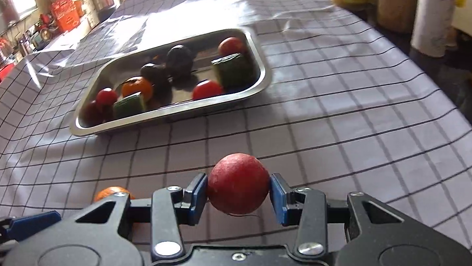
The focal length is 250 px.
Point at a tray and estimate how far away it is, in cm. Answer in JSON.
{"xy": [125, 67], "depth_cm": 35.5}
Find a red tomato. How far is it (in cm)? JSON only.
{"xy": [207, 89], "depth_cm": 25.5}
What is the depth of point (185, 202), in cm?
9.7
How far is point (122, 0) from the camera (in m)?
3.681
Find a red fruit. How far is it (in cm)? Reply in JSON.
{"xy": [238, 184], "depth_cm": 11.8}
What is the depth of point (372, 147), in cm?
20.0
